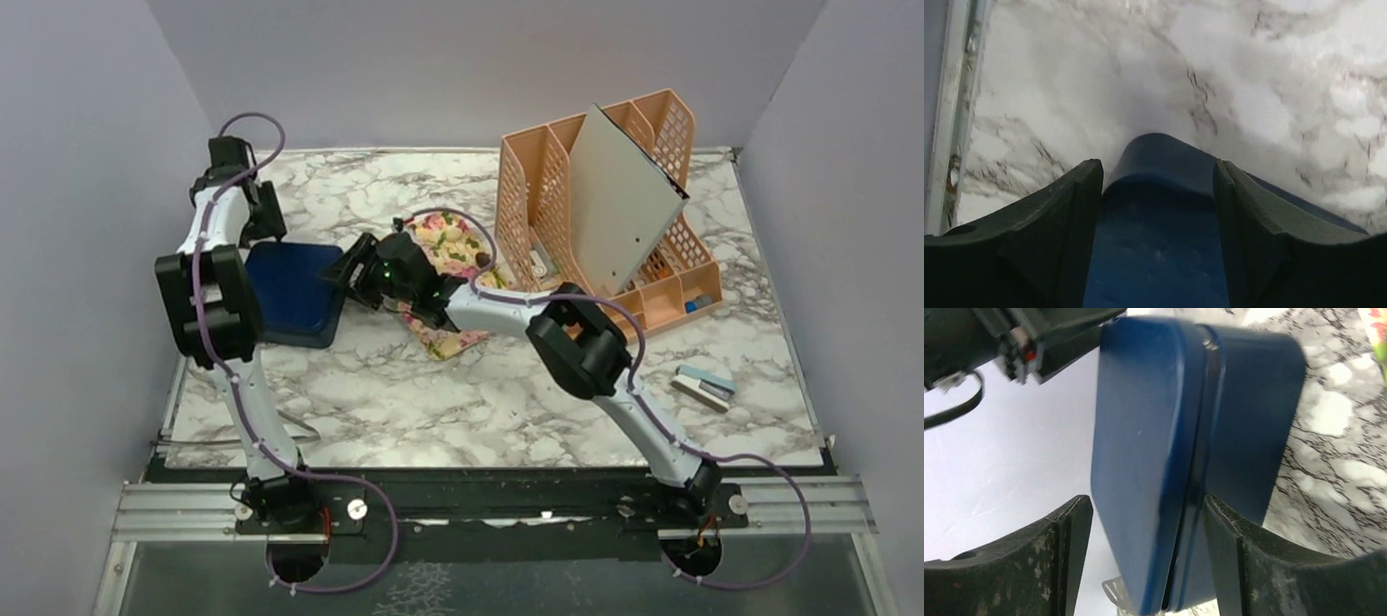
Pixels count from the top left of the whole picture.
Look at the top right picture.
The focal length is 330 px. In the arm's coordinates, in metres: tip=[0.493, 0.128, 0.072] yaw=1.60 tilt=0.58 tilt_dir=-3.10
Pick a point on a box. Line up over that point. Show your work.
Box: pixel (1153, 240)
Going straight down, the gripper lands at: (1157, 166)
Gap right in the picture ≈ -0.002 m
Gap up in the picture ≈ -0.032 m
Picture right, in the arm's axes = (cos(yaw), sin(yaw)) = (cos(1.60), sin(1.60)) = (-0.029, 1.000)
Picture up, in the arm's axes = (-sin(yaw), cos(yaw)) = (-1.000, -0.029)
Move = gap right · picture right + gap up · picture up = -0.002 · (-0.029, 1.000) + (-0.032) · (-1.000, -0.029) = (0.032, -0.001) m
Target = tip + move = (0.493, 0.128) + (0.032, -0.001) = (0.525, 0.127) m
Length of the move = √(0.032² + (-0.001)²) = 0.032 m
Lined up before the move (within 0.02 m)? 0.032 ≥ 0.02, so no
